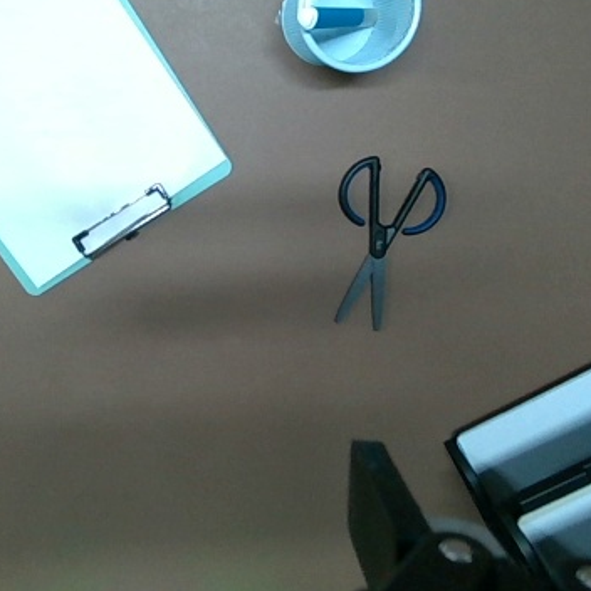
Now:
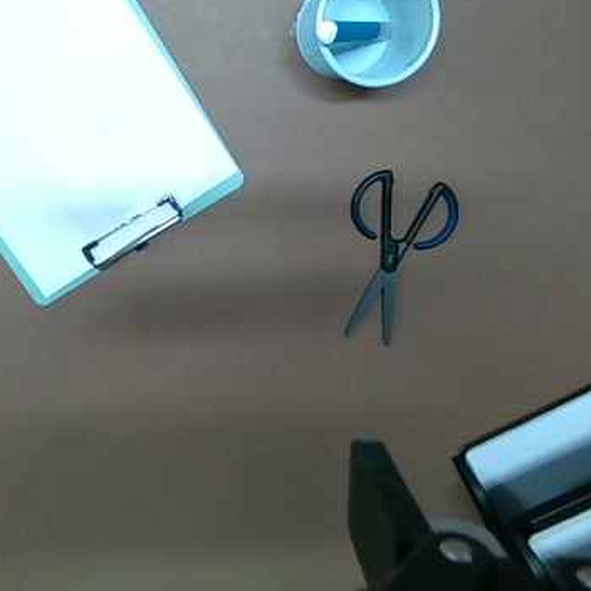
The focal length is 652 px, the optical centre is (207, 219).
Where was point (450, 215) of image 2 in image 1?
[438, 201]
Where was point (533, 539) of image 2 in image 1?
[522, 520]
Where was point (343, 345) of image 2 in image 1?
[334, 331]
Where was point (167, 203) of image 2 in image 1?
[155, 193]
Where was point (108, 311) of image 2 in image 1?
[99, 300]
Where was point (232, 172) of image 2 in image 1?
[220, 160]
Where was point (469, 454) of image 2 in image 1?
[460, 438]
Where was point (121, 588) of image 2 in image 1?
[118, 575]
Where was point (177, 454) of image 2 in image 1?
[170, 441]
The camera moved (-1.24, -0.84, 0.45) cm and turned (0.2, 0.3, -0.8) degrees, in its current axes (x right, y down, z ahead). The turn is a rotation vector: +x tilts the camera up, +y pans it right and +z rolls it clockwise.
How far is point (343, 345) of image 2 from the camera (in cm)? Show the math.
Same point in image 1: (334, 331)
Lens distortion: small
Corrected for the turn = (334, 331) rotated by (-0.2, -0.3, 0.8) degrees = (329, 335)
Disparity in x = 329 − 343 = -14 px
Pixels from centre = 329 − 207 = 122 px
Depth = (focal length × move right − pixels from centre × move ahead) / disparity = (652 × (-1.24) − 122 × 0.45) / (-14) = (-808.48 − 54.9) / (-14) = -863.38 / (-14) = 61.7 cm
